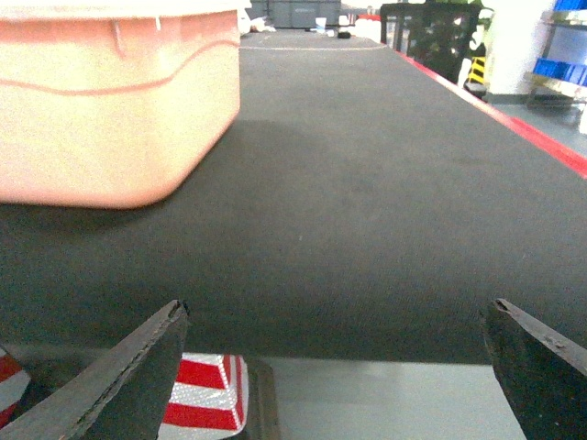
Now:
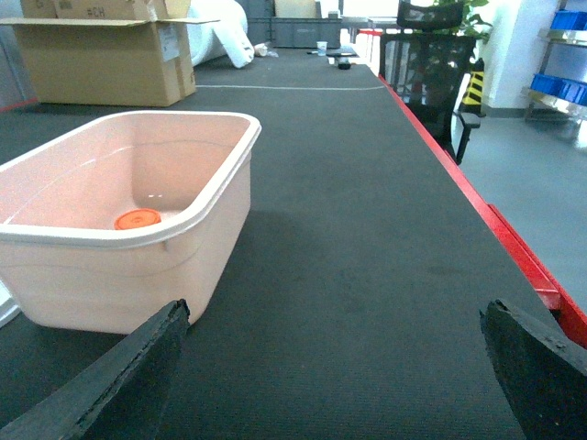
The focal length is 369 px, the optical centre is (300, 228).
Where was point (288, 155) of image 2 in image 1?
[284, 87]
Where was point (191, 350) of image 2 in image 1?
[157, 221]
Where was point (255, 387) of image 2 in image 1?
[237, 253]
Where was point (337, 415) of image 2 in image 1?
[345, 279]
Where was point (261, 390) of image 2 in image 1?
[246, 256]
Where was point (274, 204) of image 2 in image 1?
[268, 117]
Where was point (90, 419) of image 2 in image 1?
on the gripper
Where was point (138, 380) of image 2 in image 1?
on the gripper
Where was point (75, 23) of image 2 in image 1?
out of view
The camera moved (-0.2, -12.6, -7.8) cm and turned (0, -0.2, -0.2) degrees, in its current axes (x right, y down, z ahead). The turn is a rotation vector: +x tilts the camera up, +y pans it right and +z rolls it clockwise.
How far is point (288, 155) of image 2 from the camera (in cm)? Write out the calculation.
Match in image 1: (284, 87)
Lens distortion: small
Without the rotation = (284, 87) rotated by (0, 0.2, 0.2) degrees = (286, 87)
Shift in y = 87 − 155 = -68 px
Pixels from centre = 87 − 228 = -141 px
Depth = (focal length × move down − pixels from centre × move ahead) / shift = (369 × (-12.6) − (-141) × (-7.8)) / (-68) = (-4649.4 − 1099.8) / (-68) = -5749.2 / (-68) = 84.5 cm
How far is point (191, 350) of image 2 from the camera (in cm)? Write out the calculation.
Match in image 1: (157, 221)
Lens distortion: small
Without the rotation = (157, 221) rotated by (0, 0.2, 0.2) degrees = (159, 221)
Shift in y = 221 − 350 = -129 px
Pixels from centre = 221 − 228 = -7 px
Depth = (focal length × move down − pixels from centre × move ahead) / shift = (369 × (-12.6) − (-7) × (-7.8)) / (-129) = (-4649.4 − 54.6) / (-129) = -4704 / (-129) = 36.5 cm
